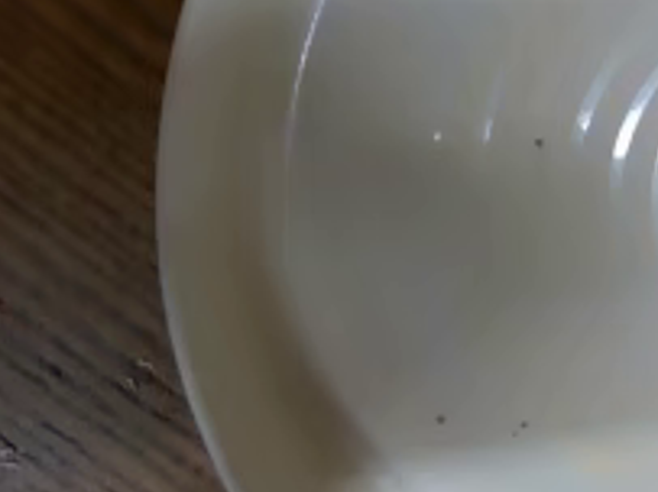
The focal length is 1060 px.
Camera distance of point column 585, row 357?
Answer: approx. 170 mm
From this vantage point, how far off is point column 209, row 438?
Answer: approx. 153 mm
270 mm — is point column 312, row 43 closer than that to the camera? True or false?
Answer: true
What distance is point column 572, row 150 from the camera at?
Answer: approx. 162 mm
